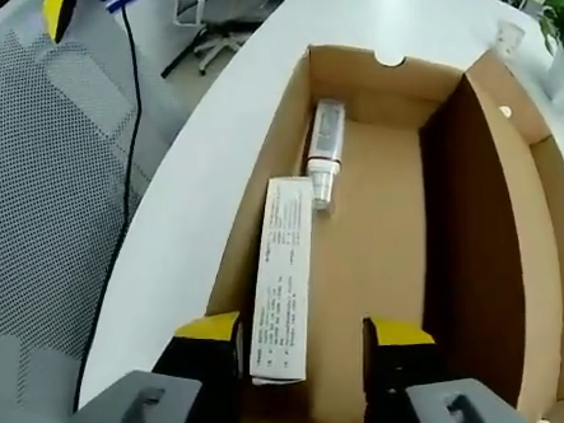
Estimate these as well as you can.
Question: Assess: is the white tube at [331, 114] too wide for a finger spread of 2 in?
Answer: no

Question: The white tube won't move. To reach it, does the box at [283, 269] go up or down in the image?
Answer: up

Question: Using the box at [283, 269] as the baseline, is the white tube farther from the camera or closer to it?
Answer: farther

